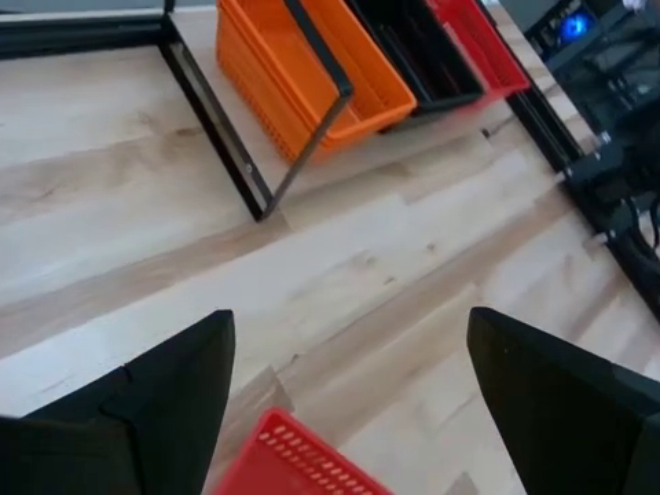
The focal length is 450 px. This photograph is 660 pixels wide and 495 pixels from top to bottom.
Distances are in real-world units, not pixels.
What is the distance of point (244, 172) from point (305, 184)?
0.055m

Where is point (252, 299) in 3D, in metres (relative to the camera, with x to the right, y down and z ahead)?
(-0.065, 0.043, 0.370)

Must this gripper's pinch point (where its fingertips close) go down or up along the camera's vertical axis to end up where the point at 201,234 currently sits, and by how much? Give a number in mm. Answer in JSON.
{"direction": "up", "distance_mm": 31}

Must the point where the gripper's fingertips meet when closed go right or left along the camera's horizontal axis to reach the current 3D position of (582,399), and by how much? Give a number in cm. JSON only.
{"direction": "right", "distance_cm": 3.3}

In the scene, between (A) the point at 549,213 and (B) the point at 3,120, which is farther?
(A) the point at 549,213

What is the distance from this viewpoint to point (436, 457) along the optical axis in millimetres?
396

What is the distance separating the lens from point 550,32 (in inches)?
97.56

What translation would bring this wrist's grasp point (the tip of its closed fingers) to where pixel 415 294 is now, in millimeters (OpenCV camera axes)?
(82, 28, 351)

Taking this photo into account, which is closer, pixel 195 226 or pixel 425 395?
pixel 195 226

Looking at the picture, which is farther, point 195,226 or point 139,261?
point 195,226

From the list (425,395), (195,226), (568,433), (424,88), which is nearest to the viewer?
(568,433)

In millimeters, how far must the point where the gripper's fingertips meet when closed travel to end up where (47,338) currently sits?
266

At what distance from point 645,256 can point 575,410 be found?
752 mm

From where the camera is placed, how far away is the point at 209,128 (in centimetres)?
41.2

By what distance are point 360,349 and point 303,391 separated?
6.9 centimetres

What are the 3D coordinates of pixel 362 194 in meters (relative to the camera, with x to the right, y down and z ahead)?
(0.034, -0.057, 0.480)

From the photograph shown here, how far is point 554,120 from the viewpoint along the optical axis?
72.5 centimetres

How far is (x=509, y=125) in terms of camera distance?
0.688 meters

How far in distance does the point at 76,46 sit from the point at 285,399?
35.2 cm

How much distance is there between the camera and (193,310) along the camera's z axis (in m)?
0.342

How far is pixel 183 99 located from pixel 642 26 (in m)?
2.777

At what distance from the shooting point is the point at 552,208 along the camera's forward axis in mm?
653

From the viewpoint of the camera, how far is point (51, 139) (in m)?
0.340

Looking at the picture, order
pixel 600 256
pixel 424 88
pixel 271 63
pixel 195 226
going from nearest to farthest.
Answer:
pixel 271 63, pixel 195 226, pixel 424 88, pixel 600 256

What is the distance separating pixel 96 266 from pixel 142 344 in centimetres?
6.7

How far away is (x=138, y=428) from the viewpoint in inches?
2.32

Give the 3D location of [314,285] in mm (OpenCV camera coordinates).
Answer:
(-15, 34, 406)
